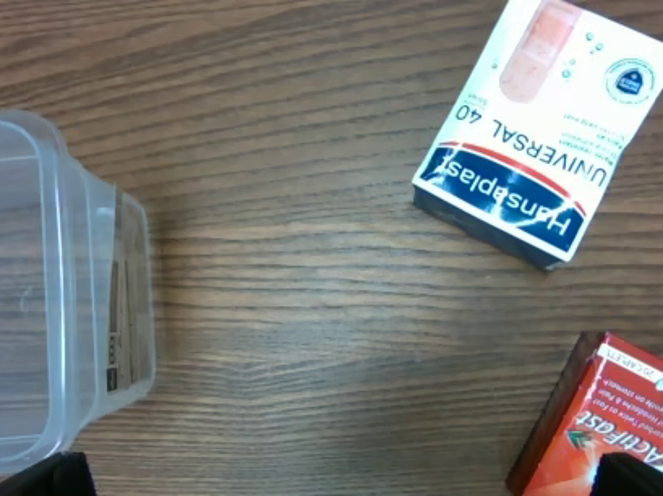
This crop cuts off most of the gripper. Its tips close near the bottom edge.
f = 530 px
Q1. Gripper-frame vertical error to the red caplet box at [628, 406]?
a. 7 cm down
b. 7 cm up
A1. a

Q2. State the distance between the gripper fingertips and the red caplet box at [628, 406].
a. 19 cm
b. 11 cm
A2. a

